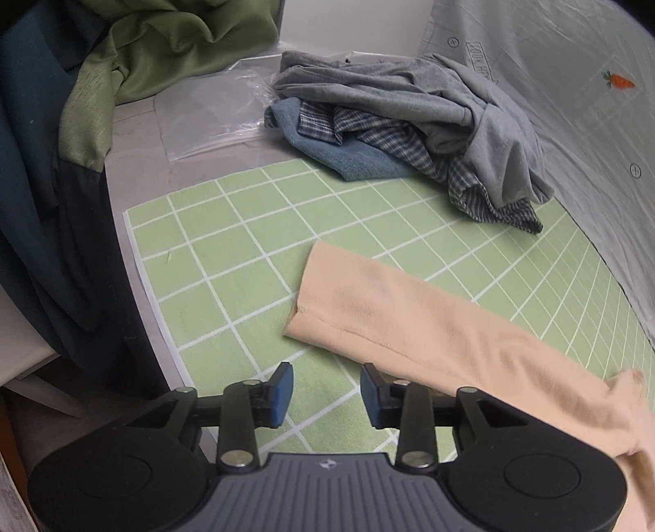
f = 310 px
**In this picture, how far from the camera is the surface at (546, 411)?
1. 44.2 cm
2. 20.4 cm**
2.

**What is the distance between the surface at (389, 131) and the surface at (285, 202), measured point to point?
1. 9.0 cm
2. 15.4 cm**
2.

**Measure the straight-line distance from the surface at (156, 172) to the surface at (421, 203).
1. 26.7 cm
2. 132.7 cm
3. 77.8 cm
4. 45.6 cm**
1.

**is the camera less than 20 cm away from the surface at (421, 203)
1. Yes
2. No**
2.

**Let me know the depth of the surface at (391, 253).
1. 13.5 cm
2. 45.8 cm
3. 84.3 cm
4. 24.9 cm**
4.

**Tell me whether the surface at (156, 172) is closer to the camera than the surface at (524, 106).
1. No
2. Yes**
2.

**Which sits in front relative to the camera, the surface at (389, 131) or the surface at (285, 202)?
1. the surface at (389, 131)
2. the surface at (285, 202)**
2.

